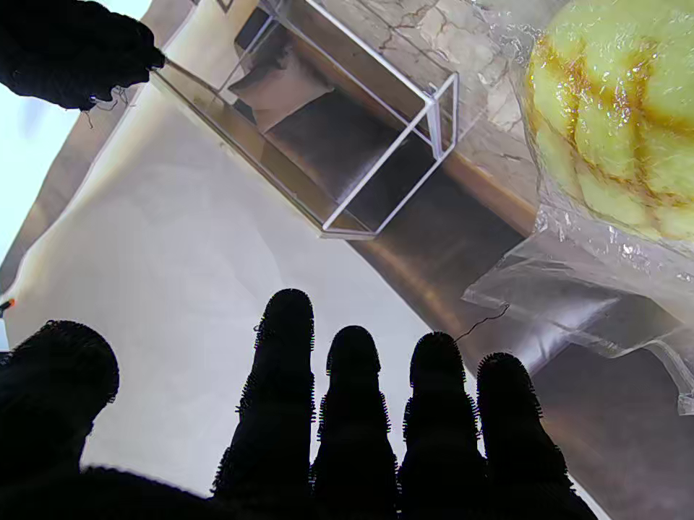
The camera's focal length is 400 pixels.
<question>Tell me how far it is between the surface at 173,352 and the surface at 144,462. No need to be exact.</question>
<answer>My estimate is 0.21 m.</answer>
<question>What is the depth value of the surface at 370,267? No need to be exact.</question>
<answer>Close to 0.61 m.</answer>
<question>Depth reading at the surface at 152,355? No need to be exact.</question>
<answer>Its depth is about 0.78 m.</answer>
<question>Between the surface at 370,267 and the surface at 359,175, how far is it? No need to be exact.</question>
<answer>About 0.18 m, straight-line.</answer>
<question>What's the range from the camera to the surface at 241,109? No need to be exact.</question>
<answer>Close to 0.86 m.</answer>
